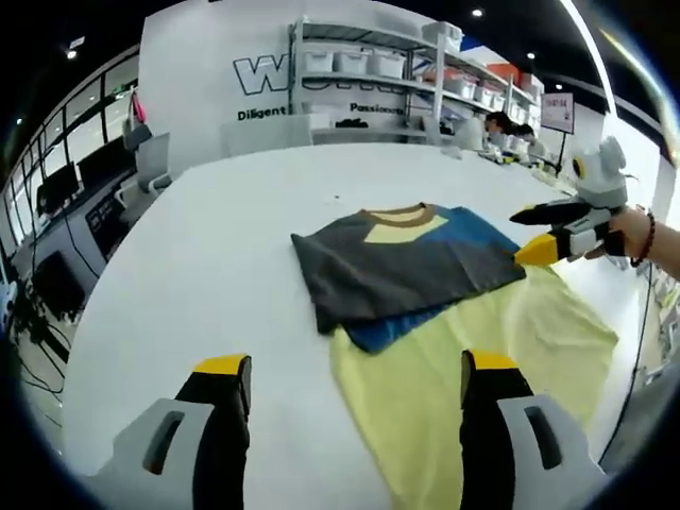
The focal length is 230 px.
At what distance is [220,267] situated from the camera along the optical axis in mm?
257

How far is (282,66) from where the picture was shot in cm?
172.8

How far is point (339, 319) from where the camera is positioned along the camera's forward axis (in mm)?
188

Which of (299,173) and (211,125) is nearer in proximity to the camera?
(299,173)

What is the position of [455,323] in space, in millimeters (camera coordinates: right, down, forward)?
(107, 67, 195)

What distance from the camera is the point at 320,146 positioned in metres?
0.874

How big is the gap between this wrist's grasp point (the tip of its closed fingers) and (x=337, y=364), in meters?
0.057

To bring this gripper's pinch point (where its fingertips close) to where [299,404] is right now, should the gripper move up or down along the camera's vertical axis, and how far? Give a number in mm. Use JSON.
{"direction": "down", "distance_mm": 61}

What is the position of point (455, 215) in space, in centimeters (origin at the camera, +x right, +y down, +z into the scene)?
(20.0, -7.3, 37.4)

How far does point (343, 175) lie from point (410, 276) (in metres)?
0.377

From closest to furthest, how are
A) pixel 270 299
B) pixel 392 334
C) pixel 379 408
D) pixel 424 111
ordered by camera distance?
pixel 379 408 → pixel 392 334 → pixel 270 299 → pixel 424 111

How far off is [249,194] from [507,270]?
0.493m

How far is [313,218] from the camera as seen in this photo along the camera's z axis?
356 mm

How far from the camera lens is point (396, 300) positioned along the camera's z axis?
20.9 centimetres

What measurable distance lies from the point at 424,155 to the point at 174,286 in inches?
35.81

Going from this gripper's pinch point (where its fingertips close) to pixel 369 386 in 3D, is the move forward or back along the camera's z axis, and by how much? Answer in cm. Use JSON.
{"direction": "forward", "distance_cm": 2.7}

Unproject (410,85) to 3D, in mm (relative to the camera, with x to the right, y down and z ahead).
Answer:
(654, -1704, 1727)

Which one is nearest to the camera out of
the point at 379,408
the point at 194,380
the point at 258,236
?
the point at 194,380

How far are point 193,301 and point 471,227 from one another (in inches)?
16.40

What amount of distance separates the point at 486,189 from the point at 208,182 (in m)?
0.803

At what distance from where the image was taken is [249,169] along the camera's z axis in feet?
2.010

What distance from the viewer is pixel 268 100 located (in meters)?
1.913

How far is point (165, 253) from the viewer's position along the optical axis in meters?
0.278

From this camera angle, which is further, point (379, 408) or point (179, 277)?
point (179, 277)

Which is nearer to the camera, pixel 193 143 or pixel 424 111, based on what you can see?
pixel 193 143

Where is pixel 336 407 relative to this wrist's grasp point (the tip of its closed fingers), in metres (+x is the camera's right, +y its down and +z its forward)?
(-0.004, 0.062, 0.014)

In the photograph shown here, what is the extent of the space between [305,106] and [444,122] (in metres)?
2.008
